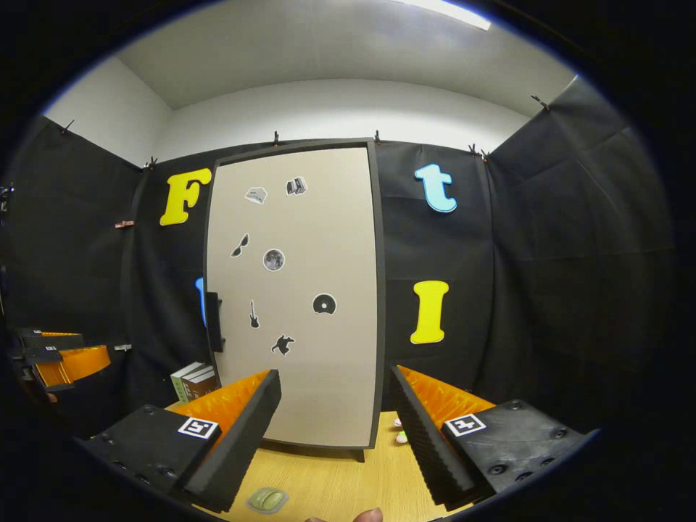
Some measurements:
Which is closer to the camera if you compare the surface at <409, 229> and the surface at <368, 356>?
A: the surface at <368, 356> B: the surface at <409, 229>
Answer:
A
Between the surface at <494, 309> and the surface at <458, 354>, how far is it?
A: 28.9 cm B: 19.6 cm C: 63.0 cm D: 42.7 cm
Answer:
A
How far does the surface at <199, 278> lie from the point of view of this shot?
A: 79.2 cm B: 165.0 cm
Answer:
A
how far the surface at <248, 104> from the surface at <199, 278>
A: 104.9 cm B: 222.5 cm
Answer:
A
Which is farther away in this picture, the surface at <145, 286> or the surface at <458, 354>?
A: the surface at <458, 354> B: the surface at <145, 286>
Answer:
A
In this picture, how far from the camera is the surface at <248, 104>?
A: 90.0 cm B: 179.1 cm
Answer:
A
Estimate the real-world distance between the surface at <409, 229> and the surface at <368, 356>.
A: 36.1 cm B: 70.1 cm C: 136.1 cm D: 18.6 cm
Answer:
B
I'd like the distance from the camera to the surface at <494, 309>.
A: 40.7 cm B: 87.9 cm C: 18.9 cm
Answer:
B
